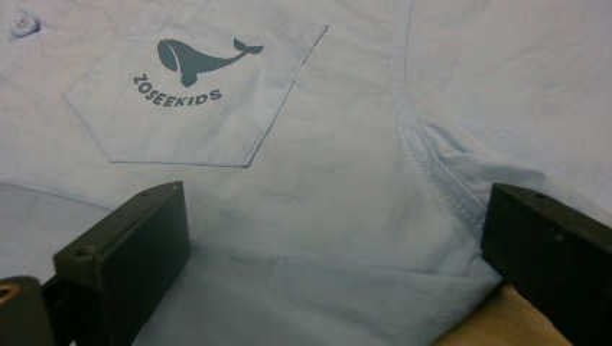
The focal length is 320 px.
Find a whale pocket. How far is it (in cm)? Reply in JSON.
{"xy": [176, 100], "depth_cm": 12.4}
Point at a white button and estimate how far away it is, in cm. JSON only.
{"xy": [23, 26], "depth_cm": 14.7}
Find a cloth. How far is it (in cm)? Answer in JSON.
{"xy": [337, 261], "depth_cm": 8.2}
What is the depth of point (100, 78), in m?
0.132
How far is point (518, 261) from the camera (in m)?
0.072
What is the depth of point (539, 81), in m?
0.129
